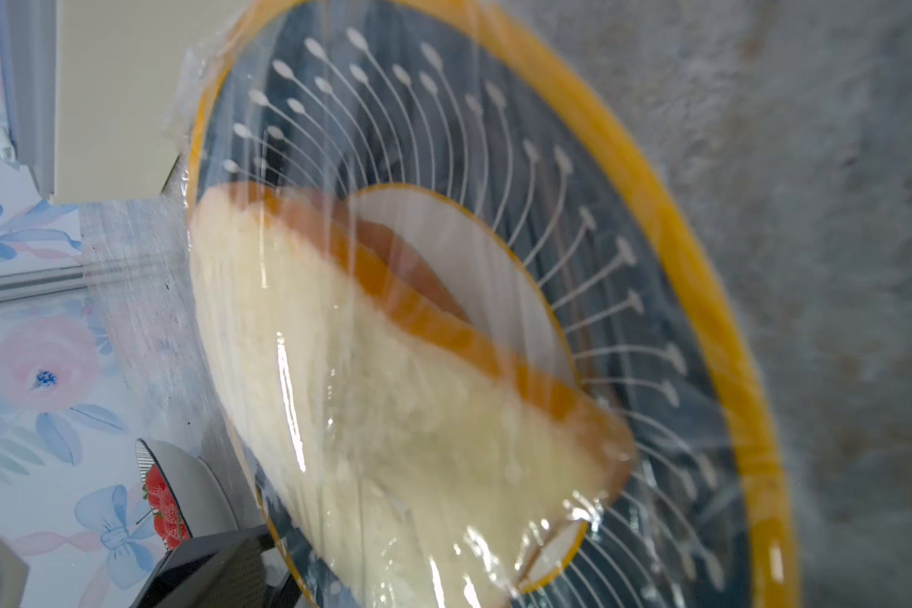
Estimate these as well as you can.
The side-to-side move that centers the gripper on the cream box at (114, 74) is 5.7 in to the left.
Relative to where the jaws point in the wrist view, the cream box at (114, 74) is 3.9 in up.
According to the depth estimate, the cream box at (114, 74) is 6.5 in from the camera.
